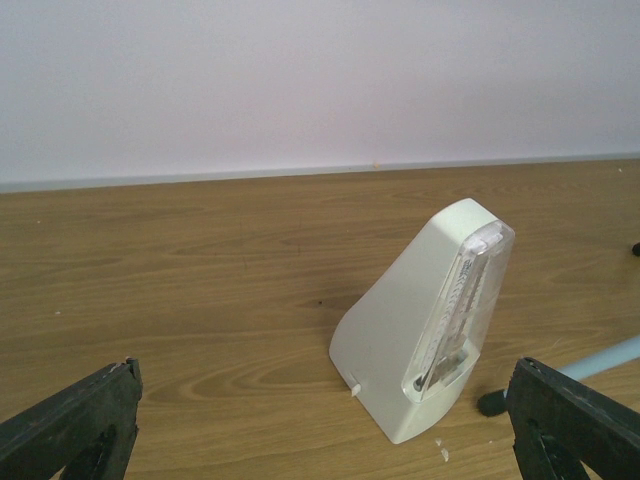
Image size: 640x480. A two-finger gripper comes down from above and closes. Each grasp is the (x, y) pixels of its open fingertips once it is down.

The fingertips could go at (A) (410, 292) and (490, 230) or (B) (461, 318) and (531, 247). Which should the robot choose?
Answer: A

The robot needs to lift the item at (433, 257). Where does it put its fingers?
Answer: [[401, 226], [511, 293]]

